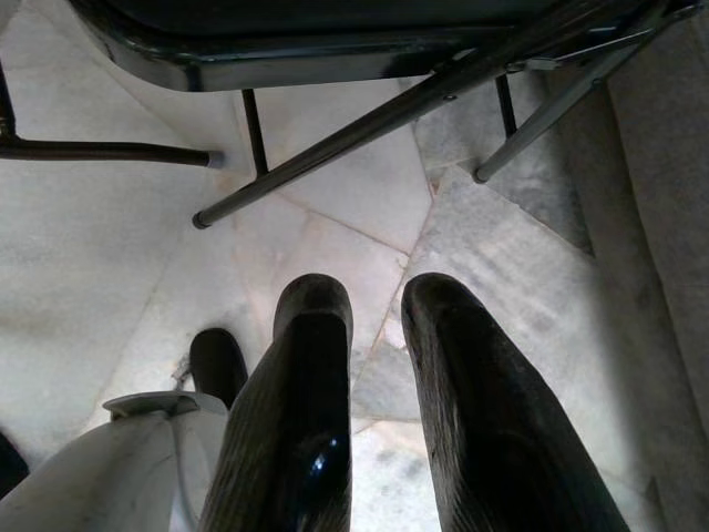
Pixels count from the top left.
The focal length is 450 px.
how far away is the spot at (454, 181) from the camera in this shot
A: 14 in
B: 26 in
B
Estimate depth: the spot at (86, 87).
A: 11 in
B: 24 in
B
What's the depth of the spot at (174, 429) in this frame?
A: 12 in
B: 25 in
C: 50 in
A
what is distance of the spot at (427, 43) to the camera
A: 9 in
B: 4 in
A
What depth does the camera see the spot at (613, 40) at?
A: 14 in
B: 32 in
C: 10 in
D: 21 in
C
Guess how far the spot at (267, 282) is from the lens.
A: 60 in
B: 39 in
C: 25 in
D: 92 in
C
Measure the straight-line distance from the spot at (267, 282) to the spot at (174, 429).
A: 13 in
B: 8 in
A
